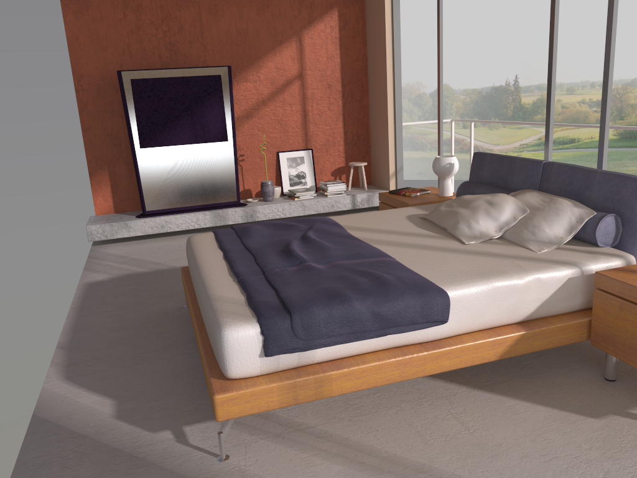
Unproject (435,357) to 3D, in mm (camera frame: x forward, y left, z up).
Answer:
(2560, -541, -550)

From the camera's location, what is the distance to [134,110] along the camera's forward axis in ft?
19.5

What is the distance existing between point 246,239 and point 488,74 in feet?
67.5

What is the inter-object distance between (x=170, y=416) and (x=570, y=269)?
83.4 inches

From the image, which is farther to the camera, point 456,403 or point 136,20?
point 136,20

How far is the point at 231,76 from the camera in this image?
6.22 meters

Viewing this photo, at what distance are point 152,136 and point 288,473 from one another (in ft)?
15.2

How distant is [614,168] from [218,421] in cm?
2224

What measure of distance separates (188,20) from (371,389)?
5.05 m

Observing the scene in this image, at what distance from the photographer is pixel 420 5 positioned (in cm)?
2204

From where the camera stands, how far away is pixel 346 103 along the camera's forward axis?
705cm

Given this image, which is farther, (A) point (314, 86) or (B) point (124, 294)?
(A) point (314, 86)

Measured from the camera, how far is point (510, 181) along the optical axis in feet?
13.1

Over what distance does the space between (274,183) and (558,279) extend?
4.69 m

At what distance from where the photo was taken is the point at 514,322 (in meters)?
2.75

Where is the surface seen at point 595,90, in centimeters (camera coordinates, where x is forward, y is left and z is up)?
(2052, -1029, 552)

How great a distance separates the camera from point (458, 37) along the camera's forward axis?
71.6 feet

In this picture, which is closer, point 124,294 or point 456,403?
point 456,403

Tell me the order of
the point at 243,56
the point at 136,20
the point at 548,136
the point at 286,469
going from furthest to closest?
1. the point at 243,56
2. the point at 136,20
3. the point at 548,136
4. the point at 286,469

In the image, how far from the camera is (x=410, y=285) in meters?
2.60

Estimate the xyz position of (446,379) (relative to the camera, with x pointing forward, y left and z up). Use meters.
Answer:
(2.88, -0.67, -0.74)

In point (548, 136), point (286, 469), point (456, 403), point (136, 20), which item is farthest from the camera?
point (136, 20)

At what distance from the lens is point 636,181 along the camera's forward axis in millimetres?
2996
